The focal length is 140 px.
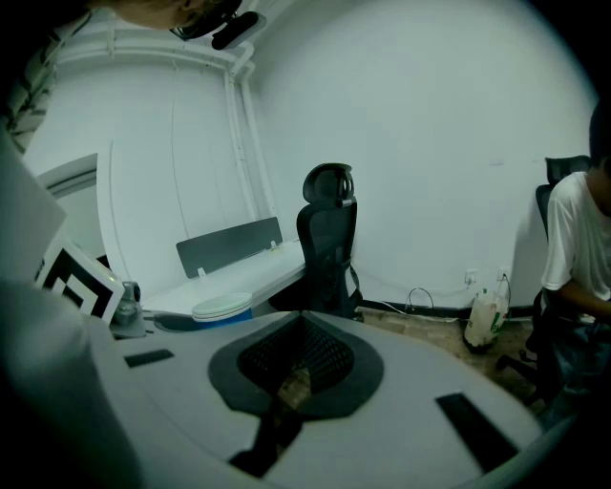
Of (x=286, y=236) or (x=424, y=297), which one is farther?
(x=286, y=236)

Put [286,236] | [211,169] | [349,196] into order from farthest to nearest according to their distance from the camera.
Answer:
[286,236] > [211,169] > [349,196]

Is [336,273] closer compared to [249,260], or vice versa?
[336,273]

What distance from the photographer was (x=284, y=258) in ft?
2.685

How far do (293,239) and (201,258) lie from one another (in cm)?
79.7

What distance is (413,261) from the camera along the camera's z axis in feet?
2.865

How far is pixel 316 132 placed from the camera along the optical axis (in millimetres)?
1011

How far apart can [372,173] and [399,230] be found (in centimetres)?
43.4

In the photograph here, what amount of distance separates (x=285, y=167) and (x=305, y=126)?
41.2 centimetres

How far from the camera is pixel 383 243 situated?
97.8 centimetres

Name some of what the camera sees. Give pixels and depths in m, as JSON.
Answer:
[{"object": "black office chair", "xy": [326, 240], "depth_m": 0.680}]

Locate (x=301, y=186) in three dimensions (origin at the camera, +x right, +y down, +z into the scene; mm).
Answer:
(-19, -502, 1261)

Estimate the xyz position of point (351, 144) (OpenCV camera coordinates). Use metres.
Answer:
(0.347, -0.698, 0.894)

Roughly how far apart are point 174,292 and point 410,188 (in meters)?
1.528

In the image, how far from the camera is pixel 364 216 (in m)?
1.011

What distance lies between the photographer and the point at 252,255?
108.5 centimetres

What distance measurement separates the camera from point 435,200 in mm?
688

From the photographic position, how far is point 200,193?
0.912 m
